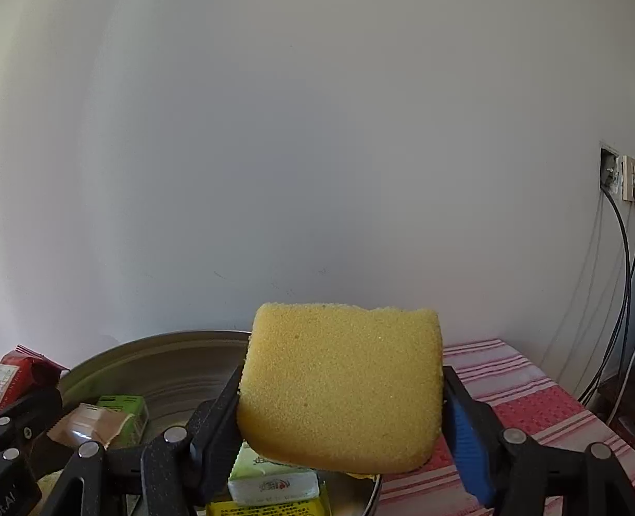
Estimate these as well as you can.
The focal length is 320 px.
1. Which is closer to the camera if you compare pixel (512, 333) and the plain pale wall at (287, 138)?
the plain pale wall at (287, 138)
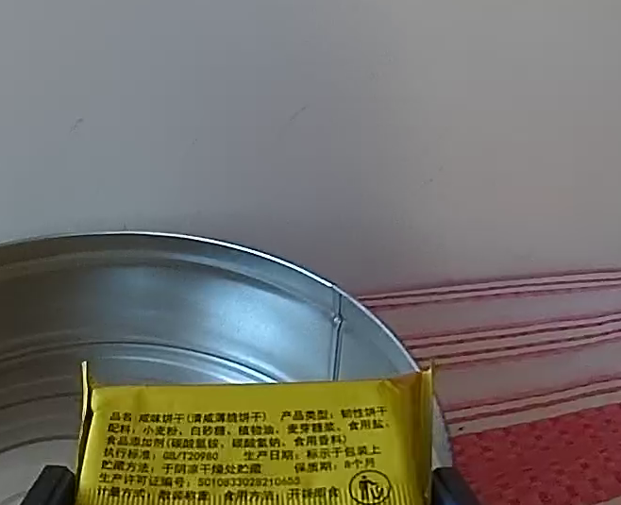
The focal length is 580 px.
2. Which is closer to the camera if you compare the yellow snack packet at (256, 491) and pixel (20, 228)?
the yellow snack packet at (256, 491)
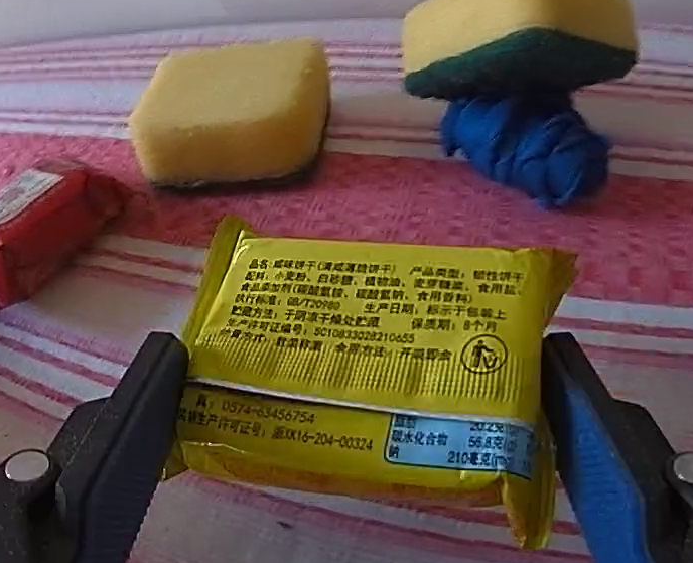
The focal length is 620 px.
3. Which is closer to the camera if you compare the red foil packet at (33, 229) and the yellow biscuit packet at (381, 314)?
the yellow biscuit packet
